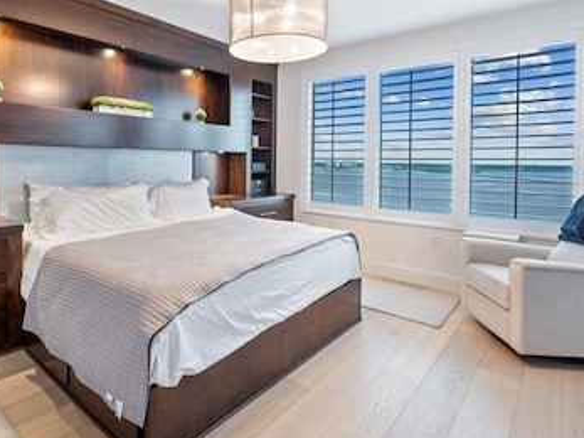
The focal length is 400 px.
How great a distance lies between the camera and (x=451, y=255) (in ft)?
13.8

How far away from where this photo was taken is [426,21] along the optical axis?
378 centimetres

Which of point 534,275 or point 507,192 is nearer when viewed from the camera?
point 534,275

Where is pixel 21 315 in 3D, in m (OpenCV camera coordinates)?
(-1.78, 0.62, 2.44)

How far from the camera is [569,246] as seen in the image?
3.18m

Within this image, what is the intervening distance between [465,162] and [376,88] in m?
1.19

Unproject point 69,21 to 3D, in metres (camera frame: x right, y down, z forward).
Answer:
(-1.74, -1.55, 2.70)

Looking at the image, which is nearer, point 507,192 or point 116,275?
point 116,275

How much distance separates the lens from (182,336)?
168 centimetres

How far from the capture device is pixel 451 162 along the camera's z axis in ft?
13.5

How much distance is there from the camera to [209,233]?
285 centimetres

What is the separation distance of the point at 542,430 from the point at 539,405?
234 mm

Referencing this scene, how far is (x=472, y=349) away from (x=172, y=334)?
2.16 metres

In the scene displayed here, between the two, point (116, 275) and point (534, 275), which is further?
point (534, 275)

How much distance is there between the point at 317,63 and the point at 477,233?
256cm

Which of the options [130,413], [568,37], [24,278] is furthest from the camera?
[568,37]

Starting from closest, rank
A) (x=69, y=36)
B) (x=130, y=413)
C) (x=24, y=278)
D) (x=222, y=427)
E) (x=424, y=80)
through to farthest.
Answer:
1. (x=130, y=413)
2. (x=222, y=427)
3. (x=24, y=278)
4. (x=69, y=36)
5. (x=424, y=80)

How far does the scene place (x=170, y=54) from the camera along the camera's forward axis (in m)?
3.54

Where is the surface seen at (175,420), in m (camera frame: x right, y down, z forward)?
(-0.52, 0.84, 1.76)

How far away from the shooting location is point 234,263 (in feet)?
6.89

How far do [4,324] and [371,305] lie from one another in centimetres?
280

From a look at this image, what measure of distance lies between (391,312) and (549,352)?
3.49 feet

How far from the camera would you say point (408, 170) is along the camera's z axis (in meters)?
4.38
